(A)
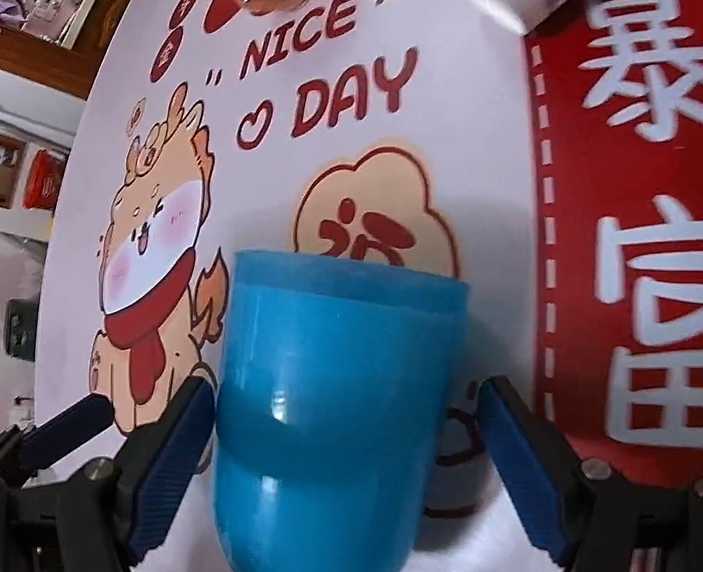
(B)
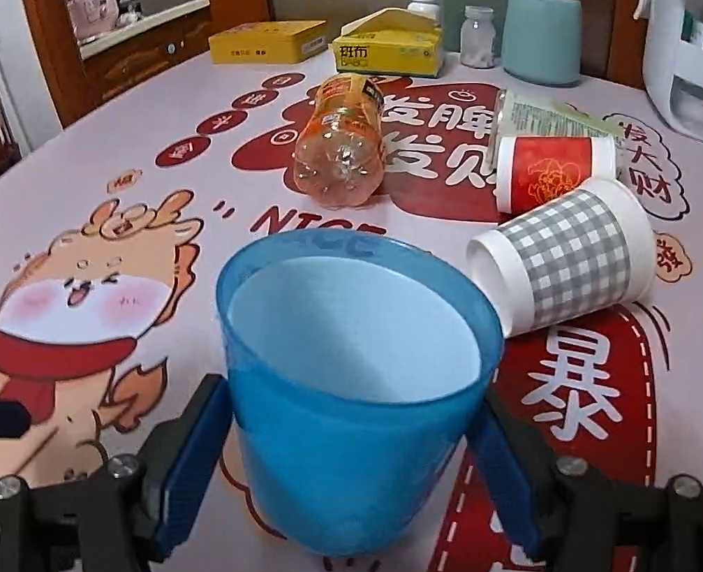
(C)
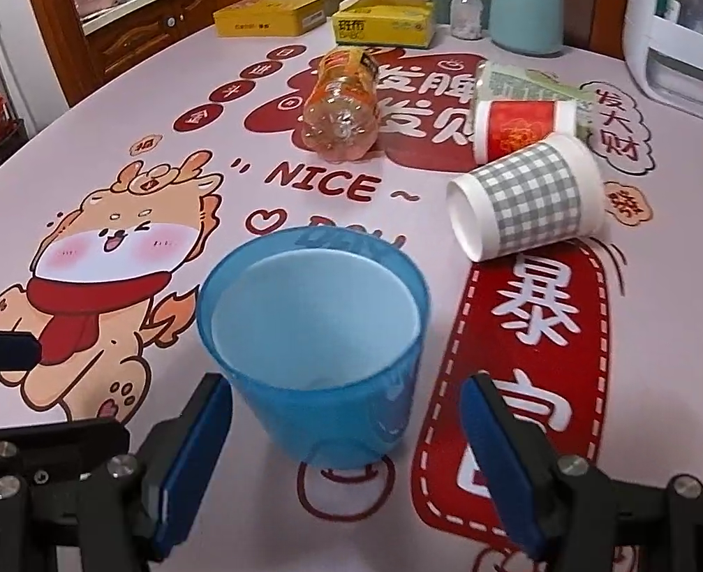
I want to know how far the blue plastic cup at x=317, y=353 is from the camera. 12.3 centimeters
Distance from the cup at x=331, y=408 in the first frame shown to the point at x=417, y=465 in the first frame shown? 3.0 centimeters
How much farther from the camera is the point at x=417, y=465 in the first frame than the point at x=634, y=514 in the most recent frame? 3.9 centimeters
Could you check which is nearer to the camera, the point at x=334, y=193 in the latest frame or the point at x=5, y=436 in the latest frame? the point at x=5, y=436 in the latest frame
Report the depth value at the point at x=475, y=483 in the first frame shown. 12.2 centimeters
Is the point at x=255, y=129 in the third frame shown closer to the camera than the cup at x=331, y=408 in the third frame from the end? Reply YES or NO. NO
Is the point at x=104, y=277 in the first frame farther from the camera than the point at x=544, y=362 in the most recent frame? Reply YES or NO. YES
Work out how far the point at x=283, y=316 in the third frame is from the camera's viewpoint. 13.2 centimeters
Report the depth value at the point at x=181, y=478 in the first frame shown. 9.0 centimeters
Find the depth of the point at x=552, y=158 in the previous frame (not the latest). 23.4 centimeters
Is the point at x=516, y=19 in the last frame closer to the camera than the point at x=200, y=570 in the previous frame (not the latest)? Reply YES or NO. NO
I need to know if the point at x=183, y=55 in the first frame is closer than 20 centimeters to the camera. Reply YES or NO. NO
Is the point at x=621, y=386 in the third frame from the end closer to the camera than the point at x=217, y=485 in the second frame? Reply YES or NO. YES
